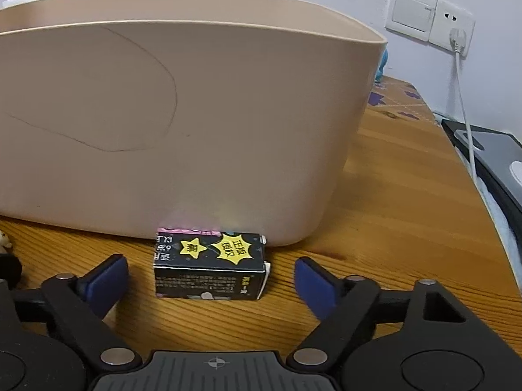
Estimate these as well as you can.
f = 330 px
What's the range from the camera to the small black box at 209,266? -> Close to 5.5 inches.
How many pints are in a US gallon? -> There are 8 US pints in a US gallon.
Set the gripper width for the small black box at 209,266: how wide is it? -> Approximately 1.3 inches.
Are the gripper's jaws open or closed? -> The gripper's jaws are open.
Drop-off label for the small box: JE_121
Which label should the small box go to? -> The small box should go to JE_121.
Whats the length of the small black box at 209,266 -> Estimated 2.0 inches.
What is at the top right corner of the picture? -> It is a white wall socket with a plug in it, beside a switch.
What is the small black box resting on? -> The small black box is resting on a wooden table.
